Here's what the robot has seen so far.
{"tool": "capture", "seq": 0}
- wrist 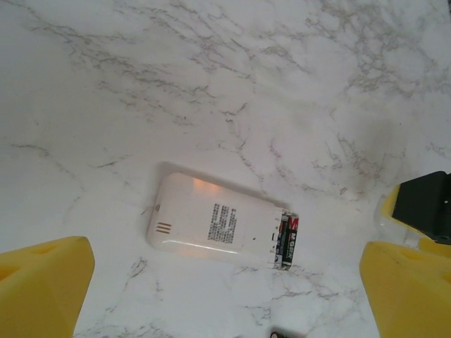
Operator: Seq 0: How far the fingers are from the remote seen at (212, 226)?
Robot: 4 inches
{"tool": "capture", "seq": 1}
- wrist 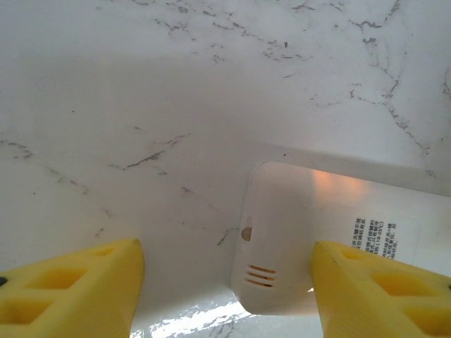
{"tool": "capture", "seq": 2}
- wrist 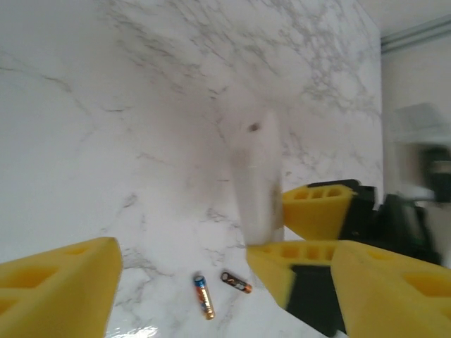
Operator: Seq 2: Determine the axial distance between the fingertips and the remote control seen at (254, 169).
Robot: 2 inches
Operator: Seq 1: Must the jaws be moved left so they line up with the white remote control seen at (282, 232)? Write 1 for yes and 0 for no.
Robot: 0
